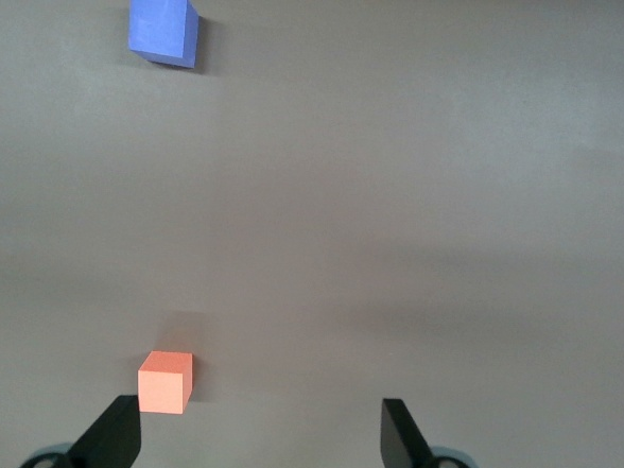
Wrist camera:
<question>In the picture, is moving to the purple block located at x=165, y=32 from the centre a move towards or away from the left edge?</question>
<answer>towards</answer>
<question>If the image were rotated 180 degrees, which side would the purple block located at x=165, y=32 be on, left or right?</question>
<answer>right</answer>
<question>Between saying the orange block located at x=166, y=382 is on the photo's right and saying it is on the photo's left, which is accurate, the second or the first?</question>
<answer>the second</answer>
